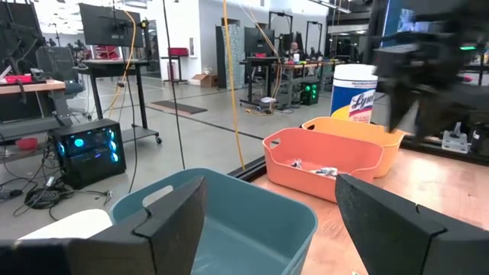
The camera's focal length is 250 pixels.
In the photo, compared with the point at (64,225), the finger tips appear higher.
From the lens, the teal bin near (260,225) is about 0.31 m away.
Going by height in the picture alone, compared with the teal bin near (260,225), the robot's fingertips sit higher.
